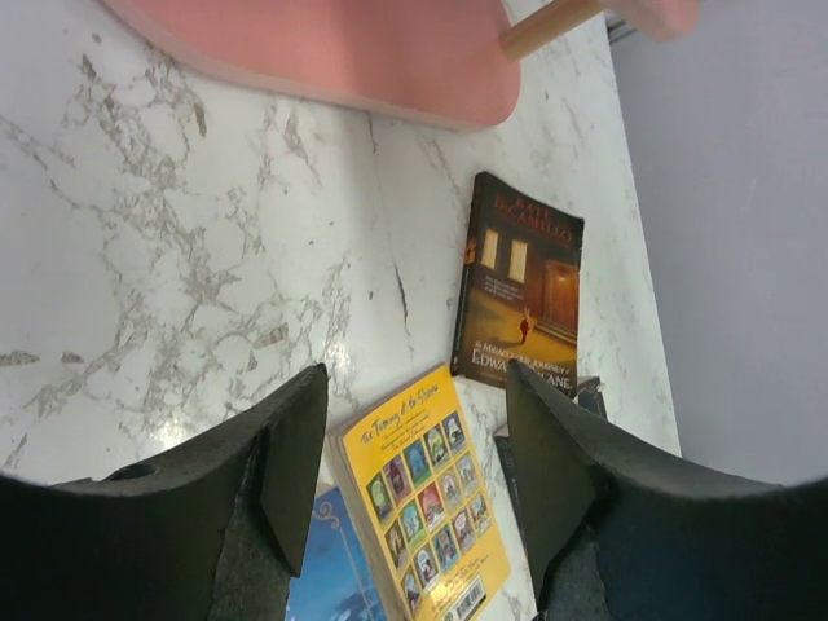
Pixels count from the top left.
Distance from the jaw tips to the yellow book located at (412, 485) along the approach axis? Measure in cm.
=> 5.7 centimetres
Left/right offset of the yellow book located at (412, 485) with respect to the end effector? Measure in cm.
=> 0.5 centimetres to the left
